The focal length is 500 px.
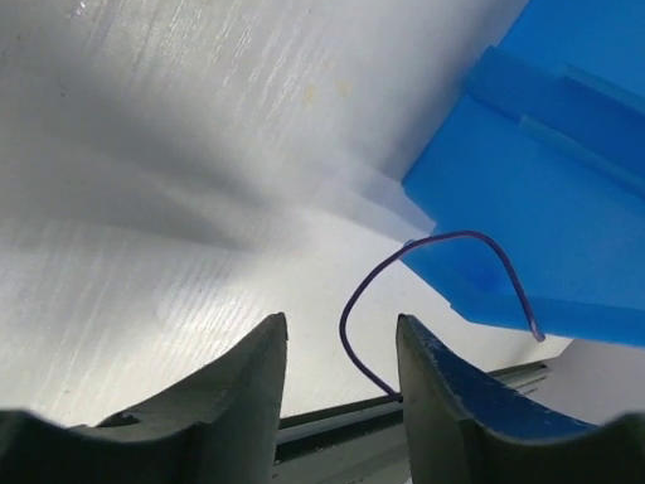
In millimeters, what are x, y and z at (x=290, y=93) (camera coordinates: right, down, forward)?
(-8, -37, 127)

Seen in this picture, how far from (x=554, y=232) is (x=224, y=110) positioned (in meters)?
0.096

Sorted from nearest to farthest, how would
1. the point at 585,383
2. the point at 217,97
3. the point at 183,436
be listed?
the point at 183,436, the point at 217,97, the point at 585,383

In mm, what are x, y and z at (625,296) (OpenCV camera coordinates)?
(80, 14, 125)

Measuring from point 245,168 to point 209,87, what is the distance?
0.026 m

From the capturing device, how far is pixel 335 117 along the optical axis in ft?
0.464

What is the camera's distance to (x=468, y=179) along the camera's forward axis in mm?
162

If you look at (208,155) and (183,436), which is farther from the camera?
(208,155)

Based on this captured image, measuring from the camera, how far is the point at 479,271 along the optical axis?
0.150 metres

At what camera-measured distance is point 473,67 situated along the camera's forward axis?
0.536 feet

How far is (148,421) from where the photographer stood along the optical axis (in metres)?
0.070

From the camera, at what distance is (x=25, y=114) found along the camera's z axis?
3.63 inches

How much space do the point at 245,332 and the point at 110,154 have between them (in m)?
0.088

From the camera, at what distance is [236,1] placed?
0.341 feet

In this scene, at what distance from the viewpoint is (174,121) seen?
4.39 inches

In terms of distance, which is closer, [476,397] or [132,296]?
[476,397]

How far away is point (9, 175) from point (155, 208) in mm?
32

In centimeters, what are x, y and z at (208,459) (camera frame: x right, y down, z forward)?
(-1.5, 2.8, 6.4)

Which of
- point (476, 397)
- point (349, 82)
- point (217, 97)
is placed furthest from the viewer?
point (349, 82)

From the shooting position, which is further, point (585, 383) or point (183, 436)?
point (585, 383)

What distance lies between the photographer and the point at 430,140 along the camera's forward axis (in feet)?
0.580

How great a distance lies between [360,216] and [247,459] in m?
0.108

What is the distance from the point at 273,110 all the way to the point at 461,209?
7.1 centimetres
